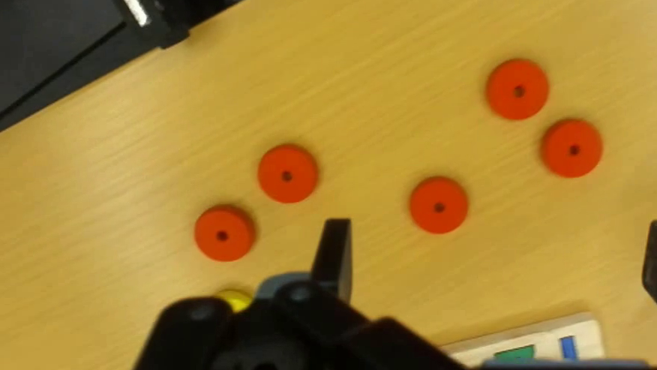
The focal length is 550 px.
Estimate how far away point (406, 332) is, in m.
0.095
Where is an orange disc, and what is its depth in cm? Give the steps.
Position in the image: (439, 198)
Endpoints: (409, 205), (467, 205)
Size in pixels = 467 - 409 = 58 px
Actual size ≈ 3.7 cm
Depth = focal length * actual size / size in pixels = 550 * 3.7 / 58 = 35.1 cm
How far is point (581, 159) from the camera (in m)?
0.342
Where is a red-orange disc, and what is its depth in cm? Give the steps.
Position in the image: (572, 149)
Endpoints: (541, 148), (602, 148)
Size in pixels = 602 - 541 = 61 px
Actual size ≈ 3.7 cm
Depth = focal length * actual size / size in pixels = 550 * 3.7 / 61 = 33.4 cm
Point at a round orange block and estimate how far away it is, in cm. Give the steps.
Position in the image: (223, 226)
Endpoints: (194, 233), (255, 233)
Size in pixels = 255 - 194 = 61 px
Actual size ≈ 3.8 cm
Depth = focal length * actual size / size in pixels = 550 * 3.8 / 61 = 34.3 cm
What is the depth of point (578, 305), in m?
0.379
